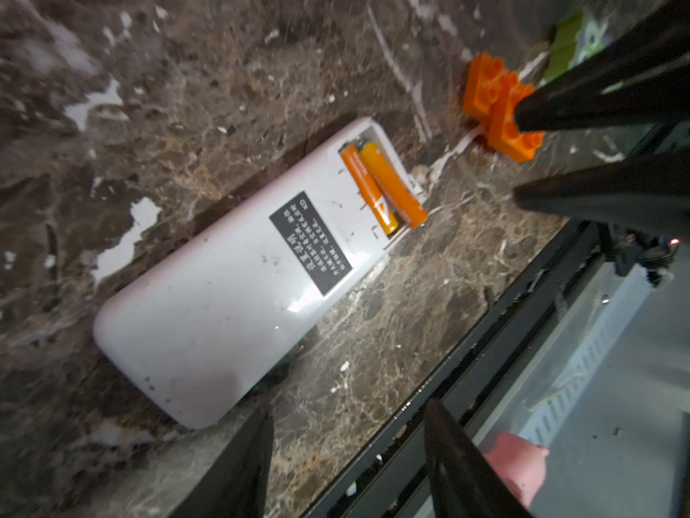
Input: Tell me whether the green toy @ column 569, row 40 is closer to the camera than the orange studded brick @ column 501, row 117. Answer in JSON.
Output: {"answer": false}
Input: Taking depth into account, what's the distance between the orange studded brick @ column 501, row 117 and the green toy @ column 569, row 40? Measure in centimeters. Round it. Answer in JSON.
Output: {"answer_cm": 10}
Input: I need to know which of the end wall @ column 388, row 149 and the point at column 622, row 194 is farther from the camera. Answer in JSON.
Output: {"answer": "end wall @ column 388, row 149"}
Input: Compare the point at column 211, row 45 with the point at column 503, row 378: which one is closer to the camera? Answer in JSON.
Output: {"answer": "point at column 211, row 45"}
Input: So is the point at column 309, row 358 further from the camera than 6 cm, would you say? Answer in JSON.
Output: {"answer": true}
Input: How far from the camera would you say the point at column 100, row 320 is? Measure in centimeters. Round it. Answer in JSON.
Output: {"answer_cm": 9}
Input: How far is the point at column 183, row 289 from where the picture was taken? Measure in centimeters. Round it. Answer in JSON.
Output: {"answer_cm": 10}
